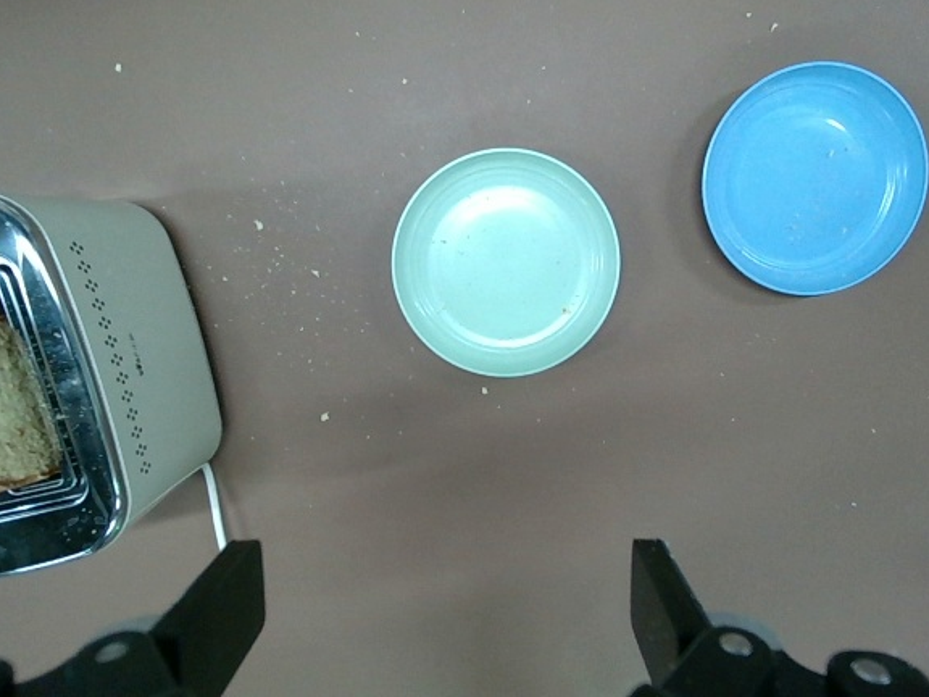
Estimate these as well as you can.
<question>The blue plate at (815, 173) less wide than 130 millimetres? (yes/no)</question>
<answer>No.</answer>
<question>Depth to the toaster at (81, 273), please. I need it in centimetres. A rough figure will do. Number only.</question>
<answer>41</answer>
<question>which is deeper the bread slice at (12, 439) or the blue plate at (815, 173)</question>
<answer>blue plate</answer>
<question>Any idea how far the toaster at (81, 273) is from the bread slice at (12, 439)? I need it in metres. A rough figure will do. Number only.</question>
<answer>0.11</answer>
